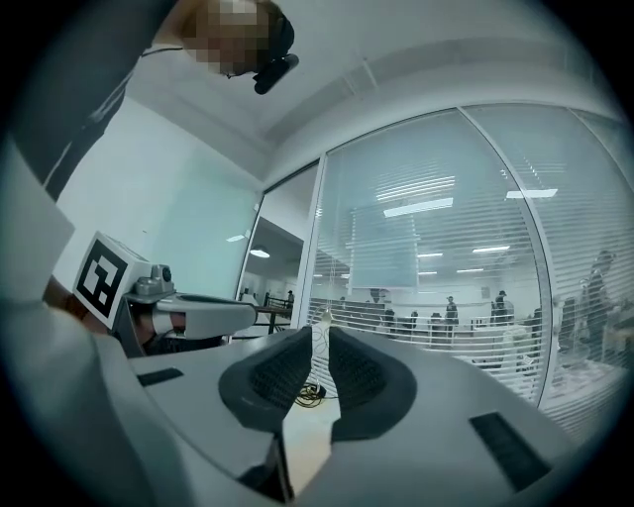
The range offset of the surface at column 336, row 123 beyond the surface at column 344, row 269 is 48.8 cm.
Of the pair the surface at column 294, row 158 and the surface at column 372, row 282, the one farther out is the surface at column 294, row 158.
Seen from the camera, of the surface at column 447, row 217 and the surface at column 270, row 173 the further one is the surface at column 270, row 173.
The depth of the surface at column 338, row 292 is 71.5 cm.
